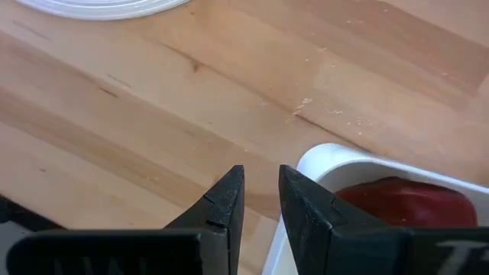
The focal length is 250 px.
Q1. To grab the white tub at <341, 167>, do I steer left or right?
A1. Right.

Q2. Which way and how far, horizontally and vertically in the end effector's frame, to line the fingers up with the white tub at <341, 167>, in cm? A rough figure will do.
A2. Right 6 cm, down 3 cm.

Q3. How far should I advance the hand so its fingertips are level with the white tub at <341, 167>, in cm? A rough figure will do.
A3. About 6 cm.

